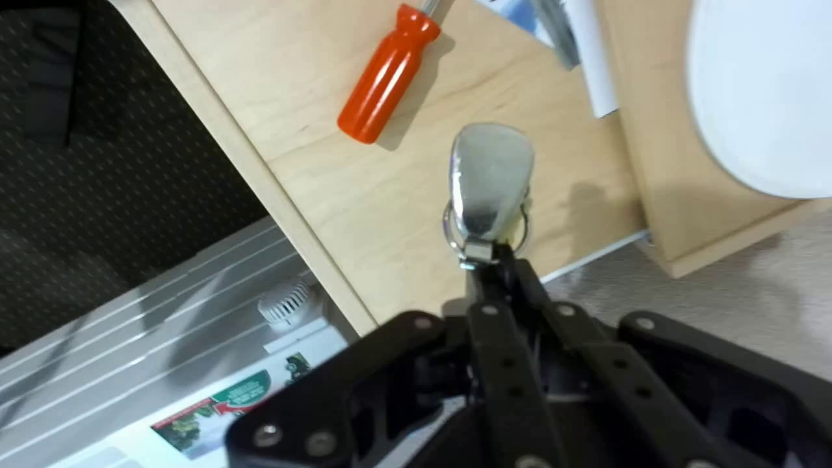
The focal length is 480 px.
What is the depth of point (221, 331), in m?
0.63
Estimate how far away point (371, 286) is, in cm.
41.0
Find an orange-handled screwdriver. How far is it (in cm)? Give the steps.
Position in the image: (394, 64)
Edge pixels: (372, 56), (412, 78)
Size in pixels = sqrt((412 - 372)**2 + (78 - 56)**2) = 46 px
Physical size ~ 2.9 cm
Distance from the camera = focal length * physical size / size in pixels = 480 * 2.9 / 46 = 30.3 cm
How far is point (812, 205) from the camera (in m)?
0.39
